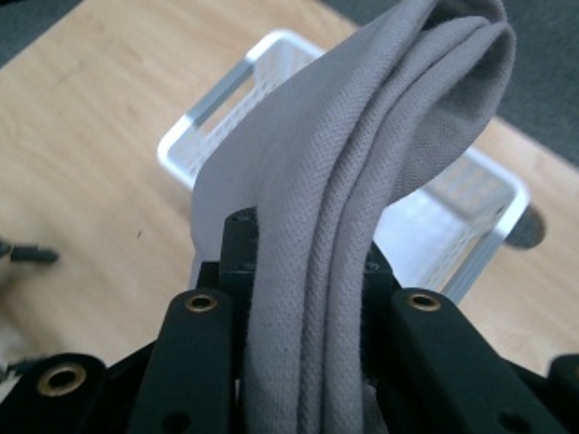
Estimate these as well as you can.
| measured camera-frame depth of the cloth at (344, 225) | 8 cm |
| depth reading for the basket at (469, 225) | 39 cm |
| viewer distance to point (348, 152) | 8 cm |
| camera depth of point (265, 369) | 7 cm |
